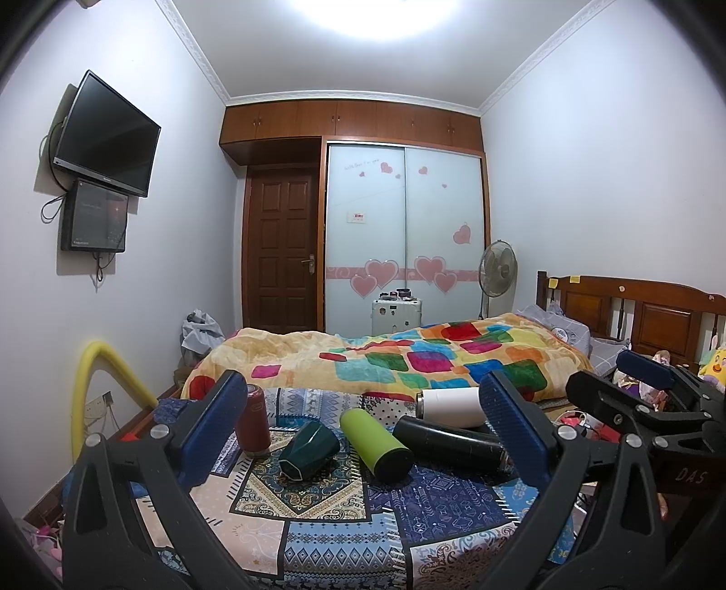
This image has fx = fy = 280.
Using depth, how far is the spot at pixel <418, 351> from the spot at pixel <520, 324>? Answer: 2.1 feet
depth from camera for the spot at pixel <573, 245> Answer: 4.4 feet
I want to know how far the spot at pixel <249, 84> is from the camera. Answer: 6.1 feet
